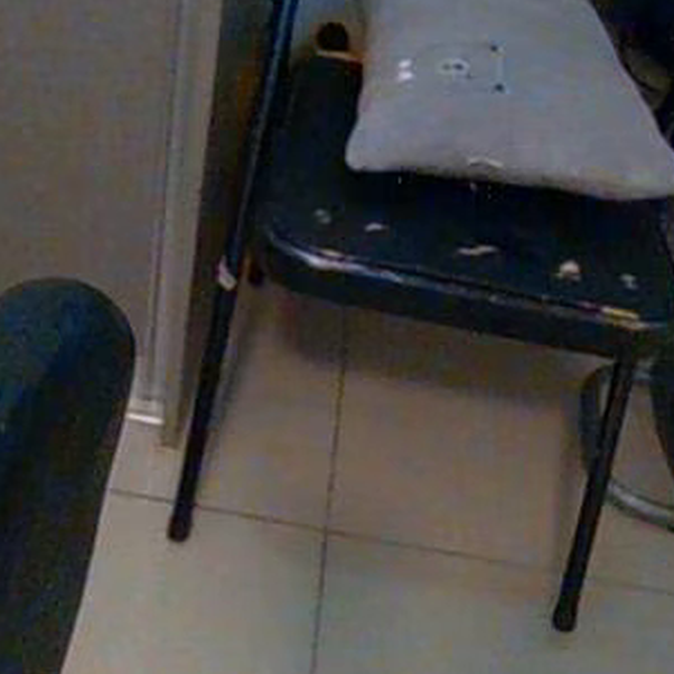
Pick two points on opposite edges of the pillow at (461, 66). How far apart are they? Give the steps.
Real size ≈ 24.4 cm
Edge pixels: (365, 55), (634, 86)
Size in pixels = √((634 - 365)² + (86 - 55)²) = 271 px
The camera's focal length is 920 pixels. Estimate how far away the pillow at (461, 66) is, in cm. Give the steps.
Distance = focal length · real size / size in pixels = 920 · 24.4 / 271 = 82.8 cm
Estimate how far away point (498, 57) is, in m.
0.798
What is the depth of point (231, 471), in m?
1.013
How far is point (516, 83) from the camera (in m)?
0.783
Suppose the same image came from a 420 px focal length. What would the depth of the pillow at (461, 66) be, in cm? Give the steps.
Distance = focal length · real size / size in pixels = 420 · 24.4 / 271 = 37.8 cm
